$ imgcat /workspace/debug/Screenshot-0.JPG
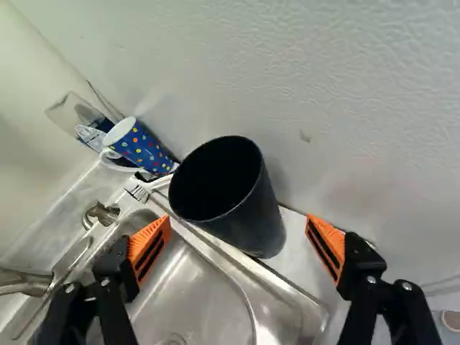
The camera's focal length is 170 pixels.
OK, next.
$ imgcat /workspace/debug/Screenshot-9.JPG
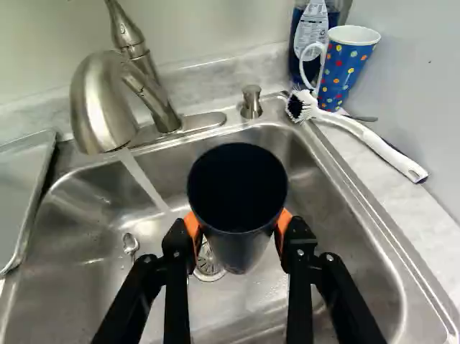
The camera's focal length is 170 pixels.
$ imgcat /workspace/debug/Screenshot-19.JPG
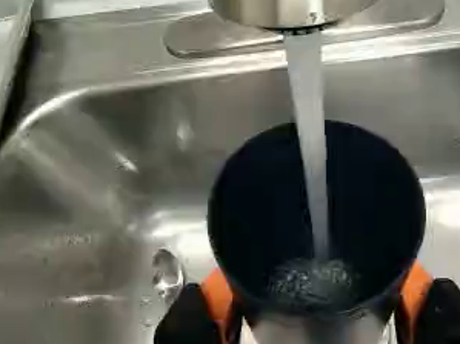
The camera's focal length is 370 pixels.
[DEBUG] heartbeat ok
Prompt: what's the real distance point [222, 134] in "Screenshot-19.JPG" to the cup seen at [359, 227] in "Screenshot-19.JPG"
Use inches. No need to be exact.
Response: 10 in

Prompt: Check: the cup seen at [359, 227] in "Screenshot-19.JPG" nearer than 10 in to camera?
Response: Yes.

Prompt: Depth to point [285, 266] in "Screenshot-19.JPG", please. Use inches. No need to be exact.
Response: Close to 7 in.

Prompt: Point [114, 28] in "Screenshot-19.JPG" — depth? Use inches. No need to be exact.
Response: About 16 in from the camera.

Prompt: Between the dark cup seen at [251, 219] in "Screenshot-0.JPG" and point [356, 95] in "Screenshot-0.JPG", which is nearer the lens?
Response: The closer one is point [356, 95] in "Screenshot-0.JPG".

